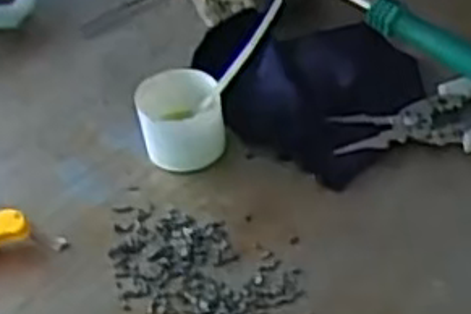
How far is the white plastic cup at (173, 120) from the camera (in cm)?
74.7
